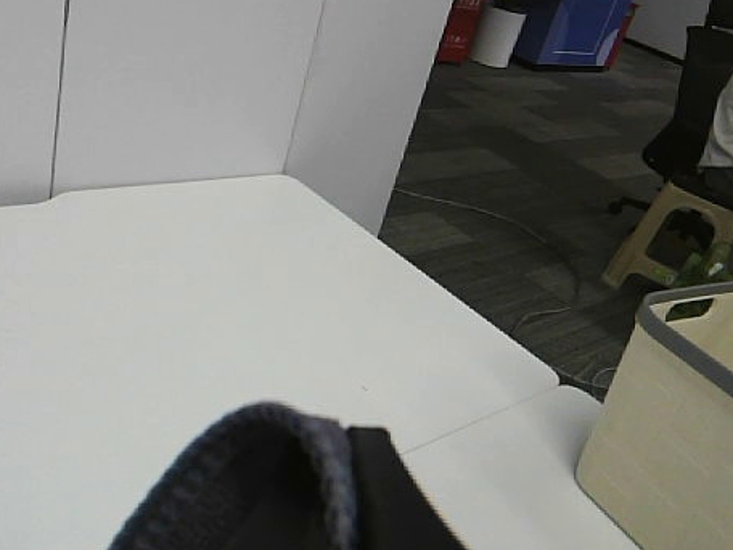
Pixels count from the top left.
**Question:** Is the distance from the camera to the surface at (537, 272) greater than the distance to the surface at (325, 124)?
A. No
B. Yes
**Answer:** B. Yes

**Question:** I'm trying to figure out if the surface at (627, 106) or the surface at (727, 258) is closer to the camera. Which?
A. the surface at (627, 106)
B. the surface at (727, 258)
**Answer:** B. the surface at (727, 258)

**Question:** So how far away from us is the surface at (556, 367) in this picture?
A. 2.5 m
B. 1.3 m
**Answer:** A. 2.5 m

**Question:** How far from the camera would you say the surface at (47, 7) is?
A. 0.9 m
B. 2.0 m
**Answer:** A. 0.9 m

